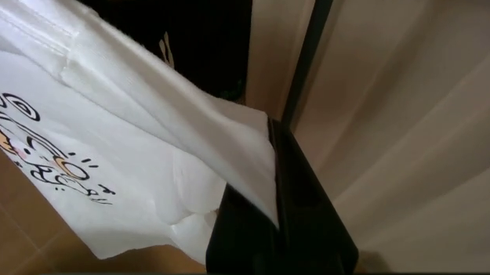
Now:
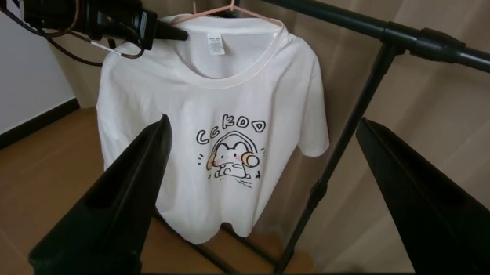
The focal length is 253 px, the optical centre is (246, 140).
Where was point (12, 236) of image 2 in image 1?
out of view
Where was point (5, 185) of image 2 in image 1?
out of view
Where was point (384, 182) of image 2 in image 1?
on the gripper
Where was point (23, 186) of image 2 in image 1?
out of view
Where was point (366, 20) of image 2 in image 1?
out of view
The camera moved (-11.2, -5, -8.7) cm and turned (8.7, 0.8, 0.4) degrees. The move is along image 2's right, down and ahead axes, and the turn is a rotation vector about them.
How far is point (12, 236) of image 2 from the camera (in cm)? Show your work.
Same point in image 1: out of view, so can't triangulate
Depth by eye: about 115.5 cm
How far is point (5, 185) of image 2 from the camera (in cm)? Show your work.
Same point in image 1: out of view, so can't triangulate
Depth by eye: about 130.6 cm
